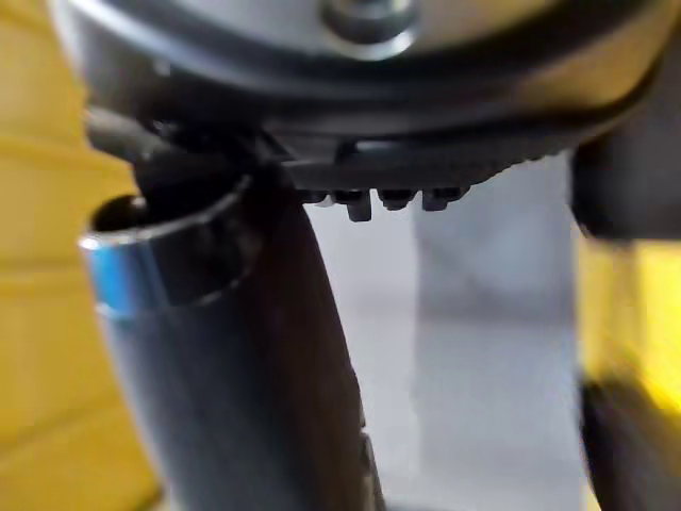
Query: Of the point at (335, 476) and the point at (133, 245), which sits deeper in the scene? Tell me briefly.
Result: The point at (335, 476), I'd say.
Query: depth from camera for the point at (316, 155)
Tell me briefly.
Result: Approximately 5.6 centimeters.
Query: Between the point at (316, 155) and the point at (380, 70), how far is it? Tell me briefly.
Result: Looks like 1.8 centimeters.
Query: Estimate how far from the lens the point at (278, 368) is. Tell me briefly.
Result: Depth: 5.3 centimeters.
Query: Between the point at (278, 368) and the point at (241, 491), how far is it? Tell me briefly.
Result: Approximately 2.2 centimeters.
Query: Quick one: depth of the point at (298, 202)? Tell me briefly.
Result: About 6.1 centimeters.
